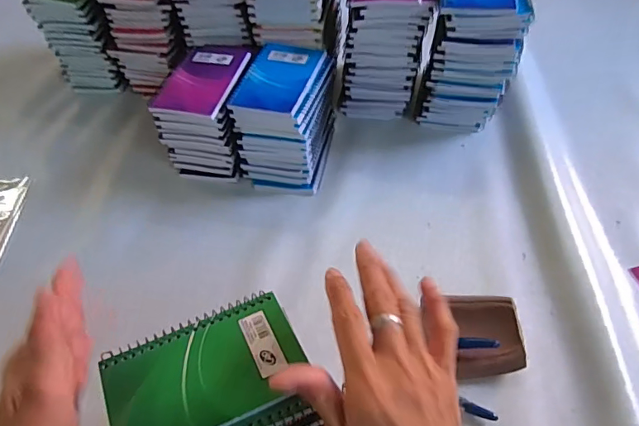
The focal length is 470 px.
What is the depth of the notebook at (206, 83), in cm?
57.2
